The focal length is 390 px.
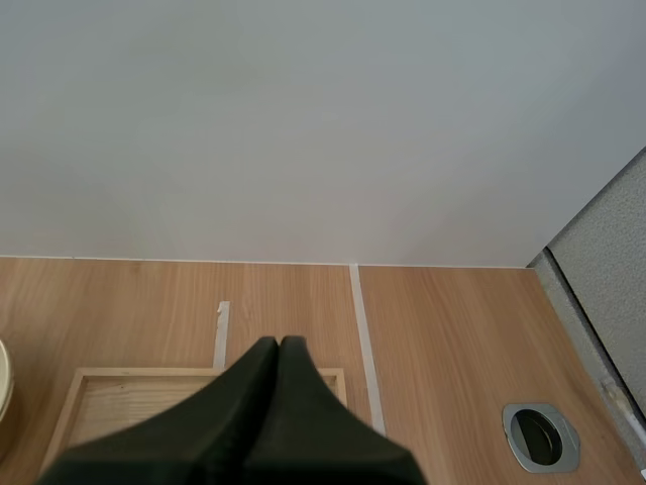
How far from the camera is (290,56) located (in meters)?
0.29

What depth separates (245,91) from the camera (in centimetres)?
31.6

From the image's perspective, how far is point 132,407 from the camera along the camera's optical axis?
370mm

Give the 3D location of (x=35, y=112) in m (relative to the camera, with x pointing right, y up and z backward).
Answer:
(-0.237, 0.110, -0.317)

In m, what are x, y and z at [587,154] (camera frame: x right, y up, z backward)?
(0.268, 0.094, -0.396)

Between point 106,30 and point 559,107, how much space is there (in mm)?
374

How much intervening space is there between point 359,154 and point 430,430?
0.29 metres

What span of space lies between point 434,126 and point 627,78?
0.536ft

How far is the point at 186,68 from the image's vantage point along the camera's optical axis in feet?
0.97

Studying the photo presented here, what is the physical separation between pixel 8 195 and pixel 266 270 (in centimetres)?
28.0

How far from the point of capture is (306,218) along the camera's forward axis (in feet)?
1.47

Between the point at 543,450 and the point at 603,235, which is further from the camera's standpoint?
the point at 603,235

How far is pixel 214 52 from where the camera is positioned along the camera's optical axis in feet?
0.94

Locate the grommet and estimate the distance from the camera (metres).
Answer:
[544, 435], 0.412 metres

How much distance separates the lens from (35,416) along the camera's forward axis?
36.2 cm

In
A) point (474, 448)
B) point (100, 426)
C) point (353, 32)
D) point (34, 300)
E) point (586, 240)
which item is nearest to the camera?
point (353, 32)

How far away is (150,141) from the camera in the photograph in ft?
1.14
